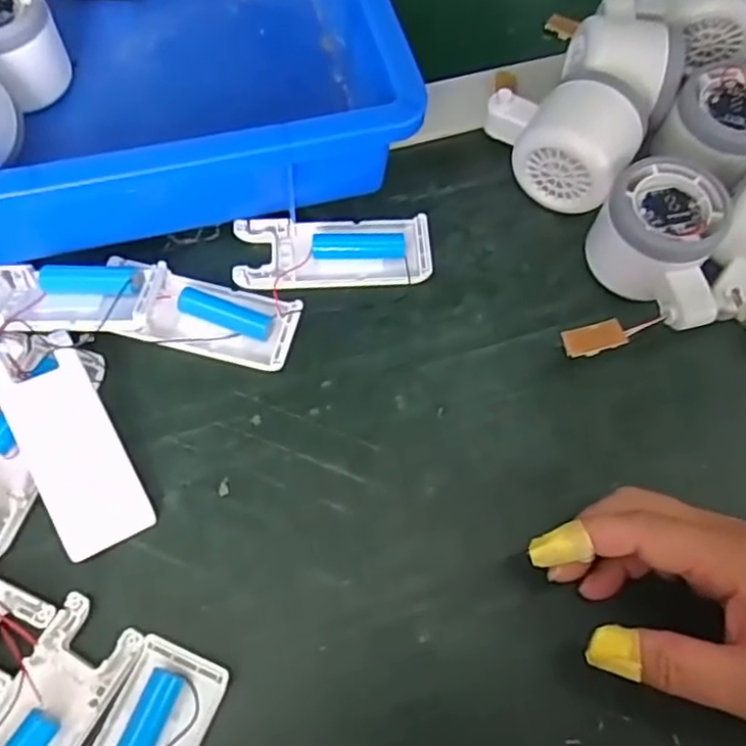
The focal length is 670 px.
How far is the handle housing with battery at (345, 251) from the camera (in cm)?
36.7
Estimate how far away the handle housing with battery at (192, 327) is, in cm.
34.5
